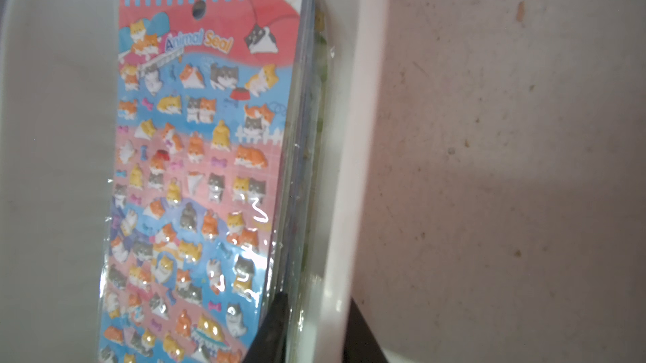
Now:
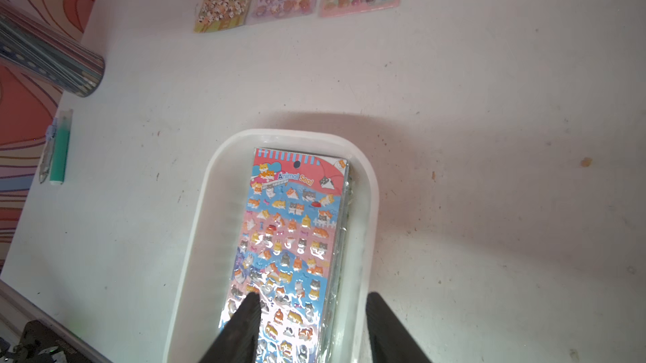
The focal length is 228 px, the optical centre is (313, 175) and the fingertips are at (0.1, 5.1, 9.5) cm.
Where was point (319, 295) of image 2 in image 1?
[252, 289]
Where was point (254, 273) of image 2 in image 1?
[141, 244]
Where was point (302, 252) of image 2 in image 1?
[216, 202]
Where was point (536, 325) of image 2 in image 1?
out of view
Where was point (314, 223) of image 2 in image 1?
[236, 138]
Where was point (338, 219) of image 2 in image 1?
[287, 124]
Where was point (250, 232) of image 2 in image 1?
[127, 168]
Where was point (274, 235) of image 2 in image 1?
[167, 171]
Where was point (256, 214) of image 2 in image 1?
[134, 131]
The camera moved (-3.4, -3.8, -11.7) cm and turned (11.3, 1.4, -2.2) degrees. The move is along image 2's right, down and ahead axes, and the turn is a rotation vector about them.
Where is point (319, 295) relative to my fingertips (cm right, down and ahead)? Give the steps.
Same point in image 1: (252, 289)
Lens distortion: small
With the camera's turn undone = (252, 289) rotated by (-11.3, -1.4, 2.2) degrees = (232, 350)
Disparity in x = 232 − 319 = -87 px
Pixels from centre = 232 − 313 = -81 px
Depth = (focal length × move right − pixels from centre × move ahead) / disparity = (228 × (-3.4) − (-81) × (-11.7)) / (-87) = (-775.2 − 947.7) / (-87) = -1722.9 / (-87) = 19.8 cm
Right of the camera ≈ 0.5 cm
Down from the camera ≈ 9.7 cm
From the fingertips = (right, down, depth) − fingertips = (0.5, 9.7, 19.8) − (0.1, 5.1, 9.5) = (0.4, 4.6, 10.3) cm
Between the fingers? no
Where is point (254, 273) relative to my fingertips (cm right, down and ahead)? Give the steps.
Same point in image 1: (141, 244)
Lens distortion: small
With the camera's turn undone = (141, 244) rotated by (-11.3, -1.4, 2.2) degrees = (113, 291)
Disparity in x = 113 − 254 = -141 px
Pixels from centre = 113 − 313 = -200 px
Depth = (focal length × move right − pixels from centre × move ahead) / disparity = (228 × (-3.4) − (-200) × (-11.7)) / (-141) = (-775.2 − 2340) / (-141) = -3115.2 / (-141) = 22.1 cm
Right of the camera ≈ -5.7 cm
Down from the camera ≈ 8.9 cm
From the fingertips = (right, down, depth) − fingertips = (-5.7, 8.9, 22.1) − (0.1, 5.1, 9.5) = (-5.8, 3.8, 12.6) cm
Between the fingers? no
